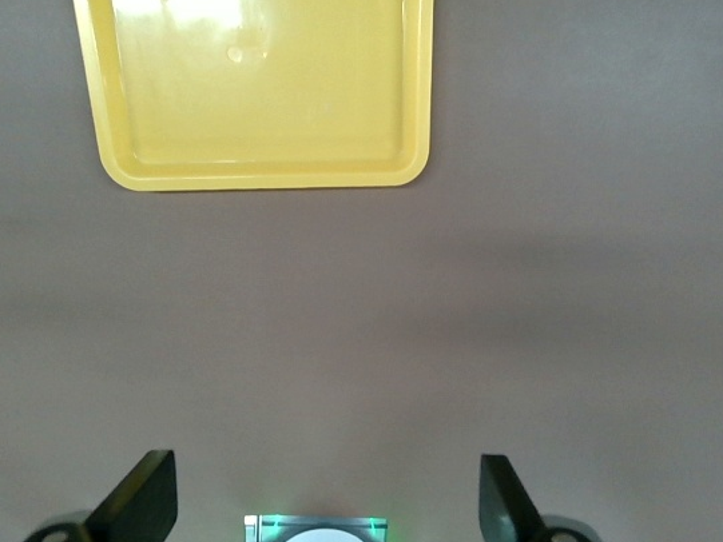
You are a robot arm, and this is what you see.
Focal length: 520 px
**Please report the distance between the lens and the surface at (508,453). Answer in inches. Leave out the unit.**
27.1

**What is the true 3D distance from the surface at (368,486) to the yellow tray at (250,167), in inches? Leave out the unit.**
17.6

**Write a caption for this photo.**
A shiny yellow tray lies on a plain grey surface in front of a robot gripper.

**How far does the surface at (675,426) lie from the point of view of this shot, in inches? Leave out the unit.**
27.1

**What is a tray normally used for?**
Holding or carrying items

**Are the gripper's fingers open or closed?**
The gripper's fingers are open, spread wide apart.

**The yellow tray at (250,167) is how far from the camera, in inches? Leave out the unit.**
21.7

